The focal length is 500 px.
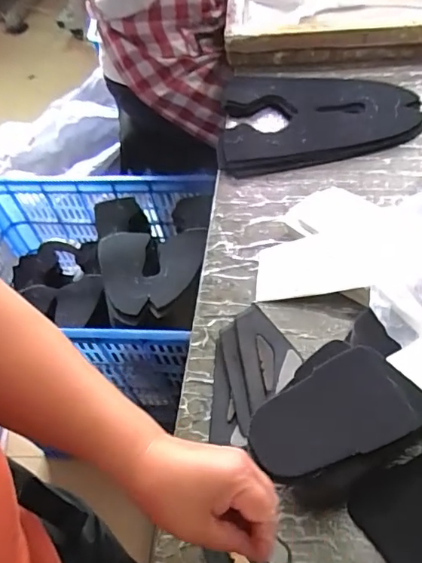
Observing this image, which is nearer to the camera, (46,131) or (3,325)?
(3,325)

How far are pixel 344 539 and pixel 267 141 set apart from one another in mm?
587

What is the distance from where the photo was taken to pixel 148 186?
1.11 metres

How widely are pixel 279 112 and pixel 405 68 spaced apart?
0.27 metres

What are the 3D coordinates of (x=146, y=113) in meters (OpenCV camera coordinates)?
(-0.136, -0.381, 1.221)

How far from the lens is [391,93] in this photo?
0.84 metres

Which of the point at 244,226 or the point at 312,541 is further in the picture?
the point at 244,226

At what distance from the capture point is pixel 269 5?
1.06 metres

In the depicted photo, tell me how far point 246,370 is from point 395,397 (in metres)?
0.17

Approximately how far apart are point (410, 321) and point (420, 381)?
0.192 feet

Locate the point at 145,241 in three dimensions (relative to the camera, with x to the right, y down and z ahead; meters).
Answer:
(-0.118, -0.075, 1.014)

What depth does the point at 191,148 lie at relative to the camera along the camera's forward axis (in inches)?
48.69

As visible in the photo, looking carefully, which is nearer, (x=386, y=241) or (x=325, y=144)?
(x=386, y=241)

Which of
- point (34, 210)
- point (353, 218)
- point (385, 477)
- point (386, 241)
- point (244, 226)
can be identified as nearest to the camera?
point (385, 477)

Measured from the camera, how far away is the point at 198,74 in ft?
3.53

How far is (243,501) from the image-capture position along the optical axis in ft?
1.15

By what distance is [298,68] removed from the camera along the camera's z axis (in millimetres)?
945

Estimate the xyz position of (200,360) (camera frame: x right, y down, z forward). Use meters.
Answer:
(-0.008, 0.091, 0.571)

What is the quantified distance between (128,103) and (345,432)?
39.82 inches

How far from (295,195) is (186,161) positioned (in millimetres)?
594

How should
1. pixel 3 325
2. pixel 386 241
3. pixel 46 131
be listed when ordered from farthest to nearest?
pixel 46 131 → pixel 386 241 → pixel 3 325

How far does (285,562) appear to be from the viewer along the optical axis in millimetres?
414

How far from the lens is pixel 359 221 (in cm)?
61.6
